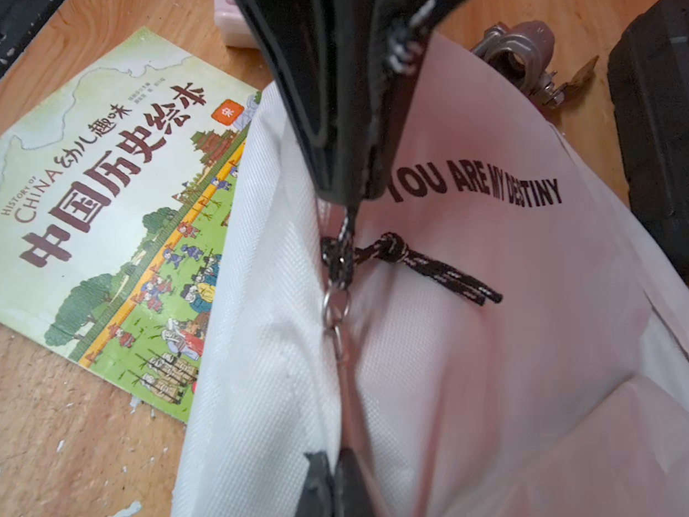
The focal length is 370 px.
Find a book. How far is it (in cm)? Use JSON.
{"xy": [73, 235], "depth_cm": 19.1}
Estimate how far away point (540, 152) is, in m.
0.23
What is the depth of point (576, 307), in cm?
20.9
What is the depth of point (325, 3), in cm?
6.3
